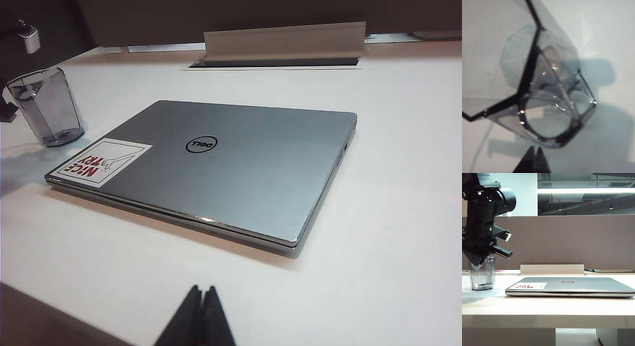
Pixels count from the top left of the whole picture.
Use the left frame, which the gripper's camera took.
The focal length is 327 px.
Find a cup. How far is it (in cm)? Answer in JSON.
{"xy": [47, 108], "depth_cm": 49.2}
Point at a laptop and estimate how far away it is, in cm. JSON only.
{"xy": [231, 165], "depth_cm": 35.4}
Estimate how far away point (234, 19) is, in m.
0.776
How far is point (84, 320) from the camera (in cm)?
25.0
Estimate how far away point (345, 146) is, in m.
0.365
